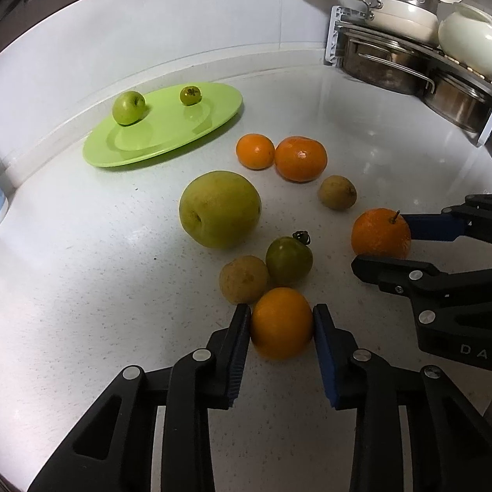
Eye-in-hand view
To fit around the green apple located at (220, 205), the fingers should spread 48mm.
